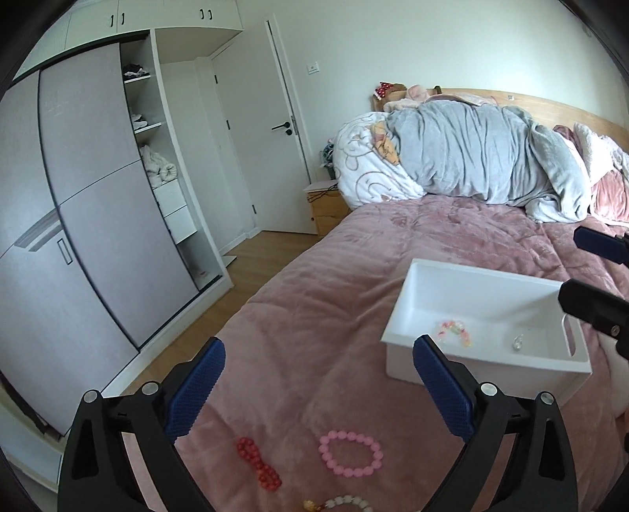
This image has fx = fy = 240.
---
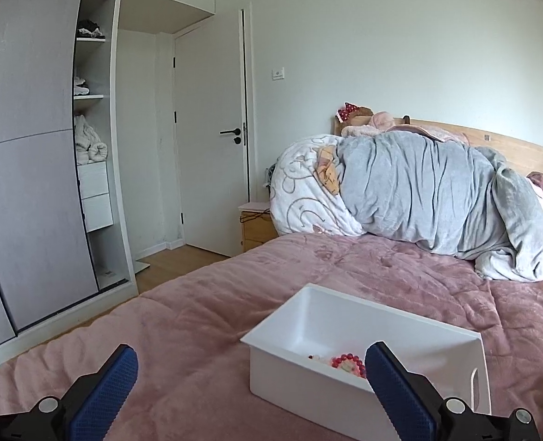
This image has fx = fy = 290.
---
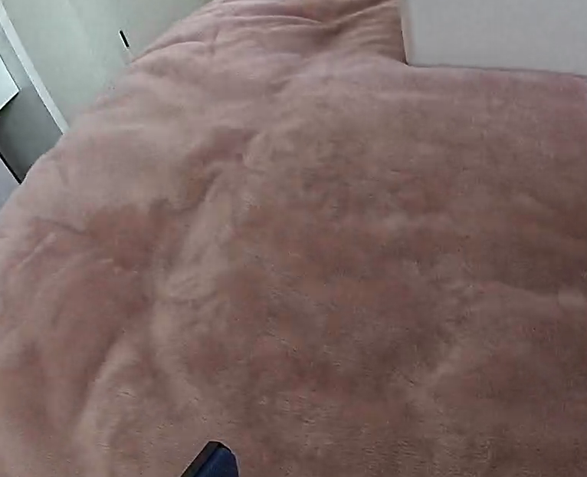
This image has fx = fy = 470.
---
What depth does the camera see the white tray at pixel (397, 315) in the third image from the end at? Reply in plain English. Roughly 0.29 meters from the viewpoint.
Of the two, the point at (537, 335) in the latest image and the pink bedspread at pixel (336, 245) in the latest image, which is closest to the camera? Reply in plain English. The point at (537, 335) in the latest image is nearer.
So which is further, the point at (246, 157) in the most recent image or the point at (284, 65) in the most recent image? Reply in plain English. I think the point at (284, 65) in the most recent image.
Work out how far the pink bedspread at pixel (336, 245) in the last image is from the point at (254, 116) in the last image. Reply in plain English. My estimate is 0.15 meters.
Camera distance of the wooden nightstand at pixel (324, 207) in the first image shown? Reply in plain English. Somewhere near 1.49 meters.
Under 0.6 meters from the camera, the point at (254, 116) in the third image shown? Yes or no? yes
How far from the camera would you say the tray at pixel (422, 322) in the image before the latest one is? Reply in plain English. The depth is 0.34 meters.
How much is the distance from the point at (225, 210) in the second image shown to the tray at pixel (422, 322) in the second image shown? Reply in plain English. Looks like 1.99 meters.
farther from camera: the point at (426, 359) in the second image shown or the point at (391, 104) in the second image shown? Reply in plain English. The more distant is the point at (391, 104) in the second image shown.
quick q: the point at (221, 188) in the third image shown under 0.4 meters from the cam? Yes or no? yes
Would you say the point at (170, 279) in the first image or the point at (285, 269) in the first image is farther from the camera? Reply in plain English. The point at (170, 279) in the first image, by depth.
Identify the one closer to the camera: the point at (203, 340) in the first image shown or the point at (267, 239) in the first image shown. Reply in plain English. That would be the point at (203, 340) in the first image shown.
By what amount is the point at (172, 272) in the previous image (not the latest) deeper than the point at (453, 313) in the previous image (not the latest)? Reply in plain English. The point at (172, 272) in the previous image (not the latest) is 1.49 meters farther back.
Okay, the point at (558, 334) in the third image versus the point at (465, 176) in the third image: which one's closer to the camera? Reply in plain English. The nearer one is the point at (558, 334) in the third image.
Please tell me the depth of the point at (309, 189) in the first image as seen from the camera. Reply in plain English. 1.50 meters or so.
